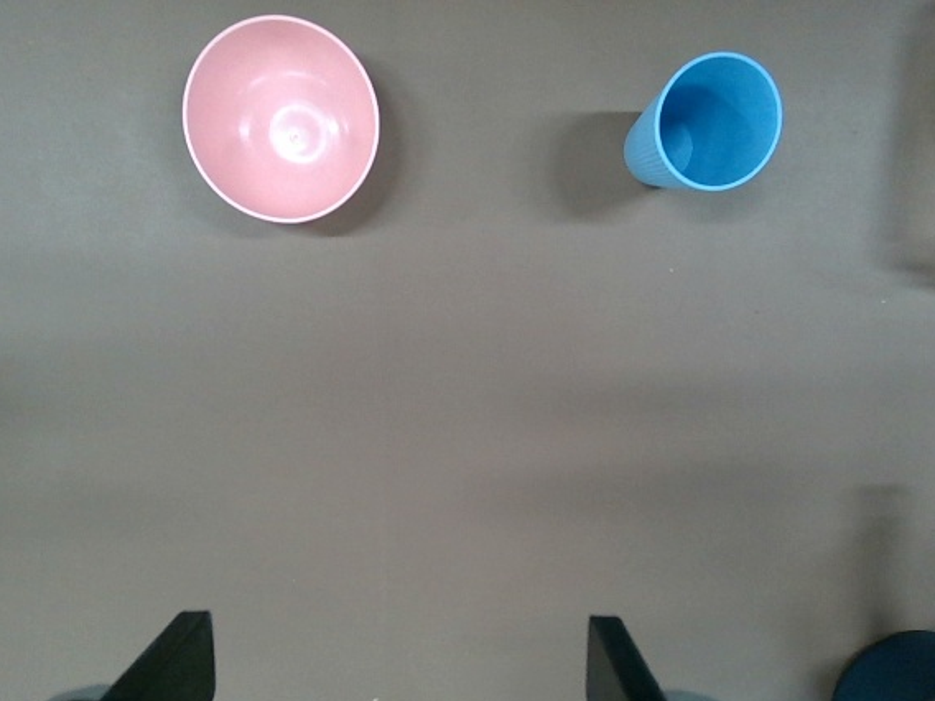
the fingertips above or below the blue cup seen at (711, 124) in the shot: Below
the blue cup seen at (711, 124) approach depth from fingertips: 33 cm
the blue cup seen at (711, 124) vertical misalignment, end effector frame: Up by 22 cm
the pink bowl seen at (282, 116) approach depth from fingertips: 34 cm
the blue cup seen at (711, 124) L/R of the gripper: Right
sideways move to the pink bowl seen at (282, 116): Left by 11 cm
